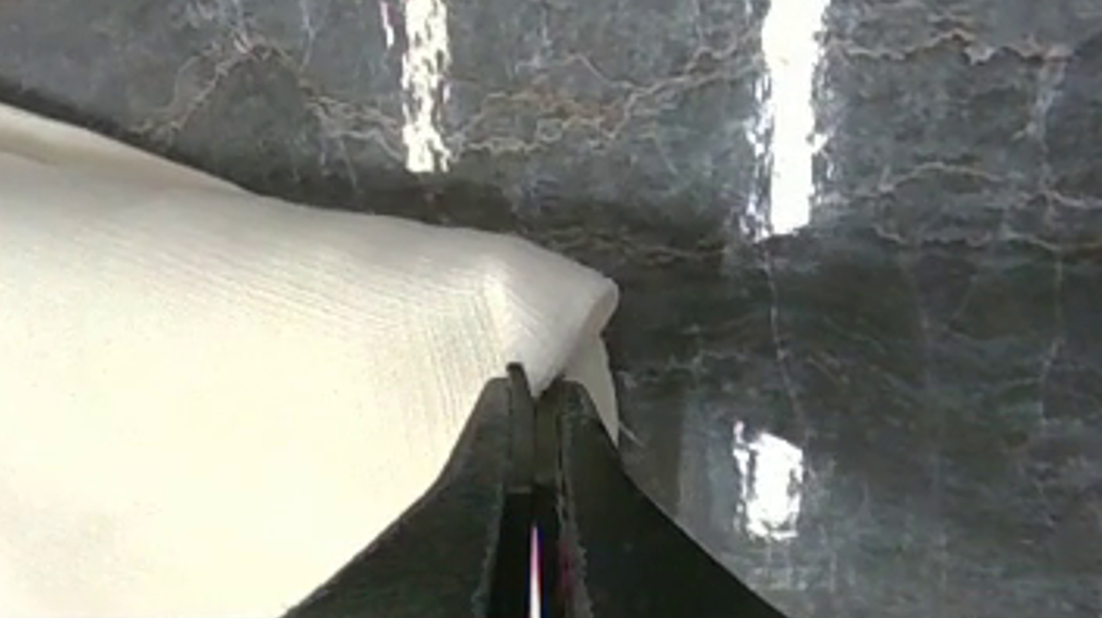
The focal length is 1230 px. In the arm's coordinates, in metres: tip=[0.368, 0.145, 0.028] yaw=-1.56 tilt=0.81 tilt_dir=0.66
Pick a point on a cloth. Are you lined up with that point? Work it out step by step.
Cloth: pixel (23, 372)
Spot straight below the gripper: (606, 374)
Offset right in the image ≈ -0.110 m
Offset up in the image ≈ -0.017 m
Image right, in the arm's axes = (cos(yaw), sin(yaw)) = (cos(-1.56), sin(-1.56)) = (0.011, -1.000)
Image up, in the arm's axes = (-sin(yaw), cos(yaw)) = (1.000, 0.011)
Move = offset right × image right + offset up × image up = -0.110 × (0.011, -1.000) + (-0.017) × (1.000, 0.011) = (-0.018, 0.110) m
Goal = tip + move = (0.368, 0.145) + (-0.018, 0.110) = (0.350, 0.255) m
Distance to move = √((-0.018)² + 0.110²) = 0.111 m
Lined up (within 0.02 m)? 0.111 ≥ 0.02, so no
